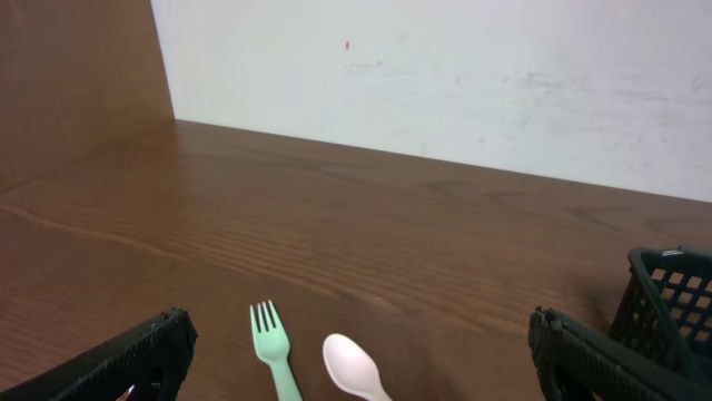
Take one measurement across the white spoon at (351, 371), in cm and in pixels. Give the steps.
True size ≈ 3.2 cm
Edge pixels: (334, 381), (372, 361)
Size in pixels = √((372 − 334)² + (381 − 361)²) = 43 px
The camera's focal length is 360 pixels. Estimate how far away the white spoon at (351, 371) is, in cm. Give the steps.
Depth = focal length × true size / size in pixels = 360 × 3.2 / 43 = 26.8 cm
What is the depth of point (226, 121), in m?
0.69
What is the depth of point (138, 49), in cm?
61.4
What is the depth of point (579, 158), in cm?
54.6
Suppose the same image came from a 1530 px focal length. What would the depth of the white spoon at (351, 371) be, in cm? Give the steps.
Depth = focal length × true size / size in pixels = 1530 × 3.2 / 43 = 113.9 cm
